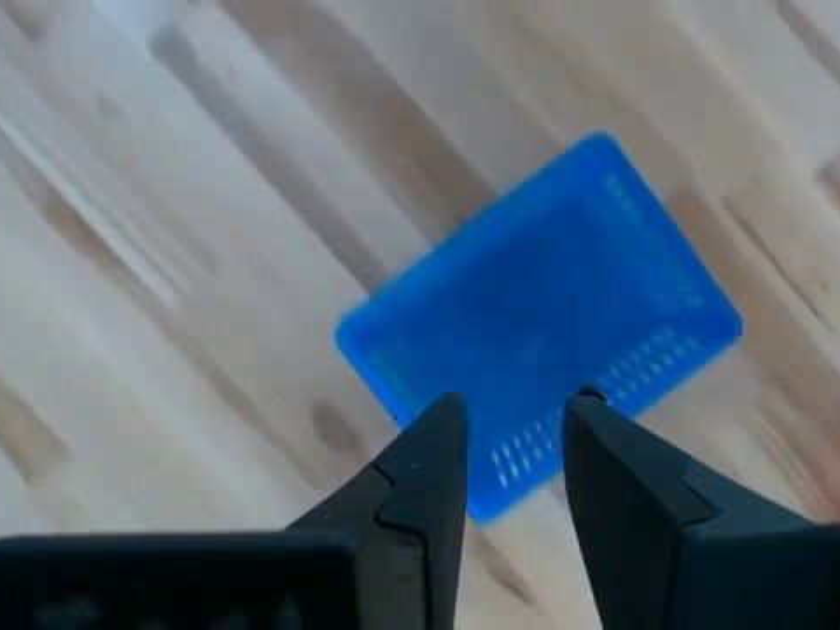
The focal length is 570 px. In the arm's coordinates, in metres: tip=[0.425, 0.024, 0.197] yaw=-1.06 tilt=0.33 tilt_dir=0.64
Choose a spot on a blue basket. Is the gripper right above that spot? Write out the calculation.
Blue basket: at (545, 315)
Going straight down, the gripper lands at: (495, 341)
Error right in the picture ≈ 0.026 m
Error up in the picture ≈ 0.014 m
Picture right, in the arm's axes = (cos(yaw), sin(yaw)) = (cos(-1.06), sin(-1.06)) = (0.489, -0.872)
Picture up, in the arm's axes = (-sin(yaw), cos(yaw)) = (0.872, 0.489)
Move = error right × picture right + error up × picture up = 0.026 × (0.489, -0.872) + 0.014 × (0.872, 0.489) = (0.025, -0.016) m
Goal = tip + move = (0.425, 0.024) + (0.025, -0.016) = (0.450, 0.008) m
Length of the move = √(0.025² + (-0.016)²) = 0.030 m
Lined up (within 0.02 m)? 0.030 ≥ 0.02, so no
